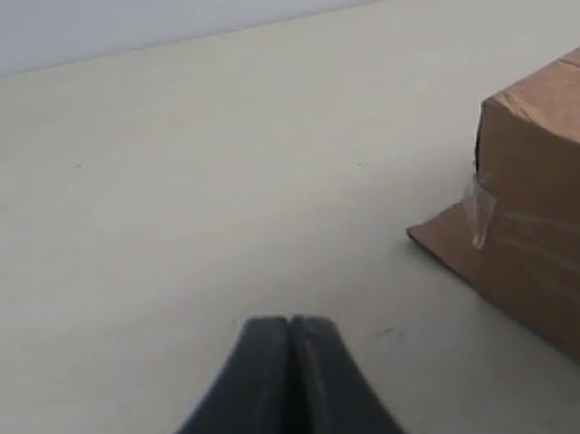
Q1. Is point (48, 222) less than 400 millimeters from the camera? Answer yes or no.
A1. no

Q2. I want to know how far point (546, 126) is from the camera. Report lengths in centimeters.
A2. 28.5 centimeters

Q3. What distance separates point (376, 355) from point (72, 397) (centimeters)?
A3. 14.0 centimeters

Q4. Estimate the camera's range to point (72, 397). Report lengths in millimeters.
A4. 358 millimeters

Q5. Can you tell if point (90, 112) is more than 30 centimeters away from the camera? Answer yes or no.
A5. yes

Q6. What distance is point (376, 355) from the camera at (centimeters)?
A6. 34.7 centimeters

